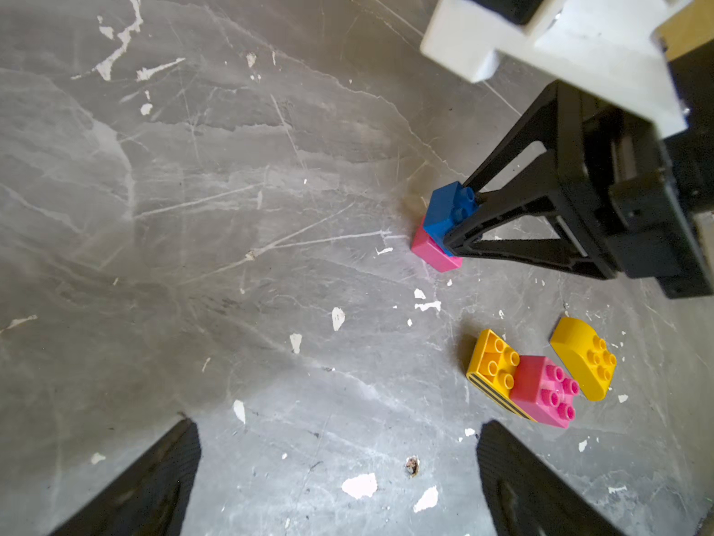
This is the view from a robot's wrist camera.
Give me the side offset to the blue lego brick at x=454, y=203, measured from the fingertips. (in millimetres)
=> Right: 73 millimetres
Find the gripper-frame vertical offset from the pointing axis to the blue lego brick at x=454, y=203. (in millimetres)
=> Up: 35 millimetres
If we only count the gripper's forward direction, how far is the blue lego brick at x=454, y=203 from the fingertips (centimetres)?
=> About 11.9 centimetres
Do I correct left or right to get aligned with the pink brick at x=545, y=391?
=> Right
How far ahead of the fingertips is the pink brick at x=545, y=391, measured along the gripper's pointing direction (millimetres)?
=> About 76 millimetres
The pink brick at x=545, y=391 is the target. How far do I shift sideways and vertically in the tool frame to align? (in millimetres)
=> Right: 134 millimetres and down: 66 millimetres
